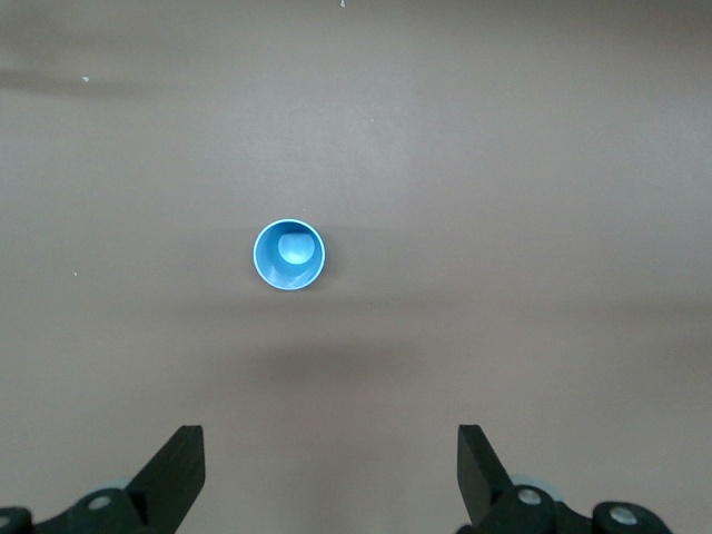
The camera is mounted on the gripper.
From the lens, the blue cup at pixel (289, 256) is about 578 millimetres away.
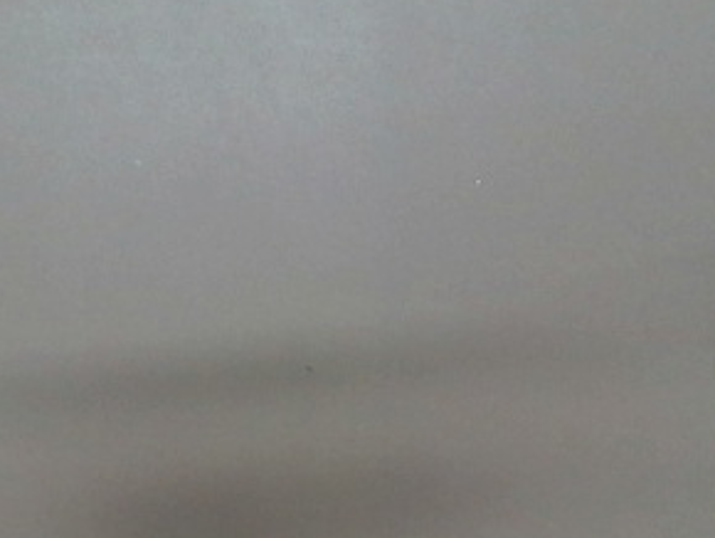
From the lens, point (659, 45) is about 564 millimetres away.
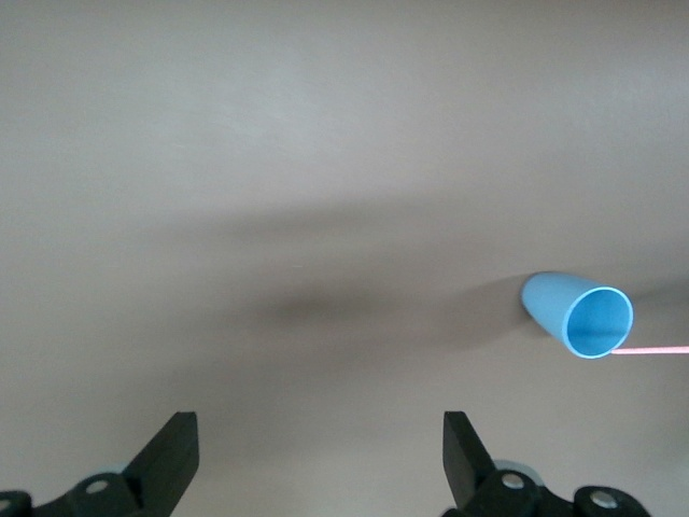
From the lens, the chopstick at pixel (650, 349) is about 571 millimetres away.
